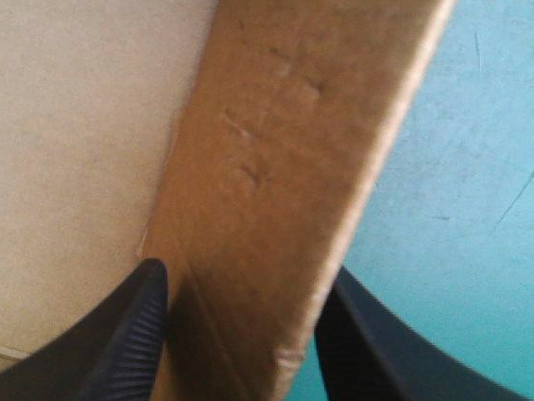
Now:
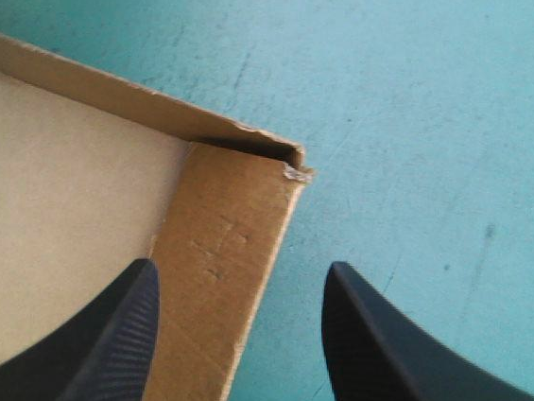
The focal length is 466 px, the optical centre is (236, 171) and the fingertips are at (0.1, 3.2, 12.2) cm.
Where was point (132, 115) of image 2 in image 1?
out of view
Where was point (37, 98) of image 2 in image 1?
out of view
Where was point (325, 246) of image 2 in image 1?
[426, 121]
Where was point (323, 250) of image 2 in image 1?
[422, 128]
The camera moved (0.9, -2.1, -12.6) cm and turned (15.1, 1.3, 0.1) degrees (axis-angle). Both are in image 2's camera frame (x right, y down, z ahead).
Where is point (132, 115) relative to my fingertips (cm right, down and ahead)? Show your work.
Same point in image 1: out of view, so can't triangulate
Estimated depth ≈ 26.6 cm
Right of the camera = (x - centre x) * depth / focal length = (132 - 236) * 26.6 / 466 = -5.9 cm
Down from the camera = (y - centre y) * depth / focal length = (115 - 171) * 26.6 / 466 = -3.2 cm
From the fingertips = (right, down, depth) - fingertips = (-5.9, -3.2, 26.6) - (0.1, 3.2, 12.2) = (-6.0, -6.4, 14.4) cm
Between the fingers? no
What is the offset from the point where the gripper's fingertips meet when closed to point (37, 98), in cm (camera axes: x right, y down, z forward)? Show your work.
Same point in image 1: out of view, so can't triangulate
Estimated depth ≈ 28.4 cm
Right of the camera = (x - centre x) * depth / focal length = (37 - 236) * 28.4 / 466 = -12.1 cm
Down from the camera = (y - centre y) * depth / focal length = (98 - 171) * 28.4 / 466 = -4.4 cm
From the fingertips = (right, down, depth) - fingertips = (-12.1, -4.4, 28.4) - (0.1, 3.2, 12.2) = (-12.2, -7.6, 16.2) cm
Between the fingers? no
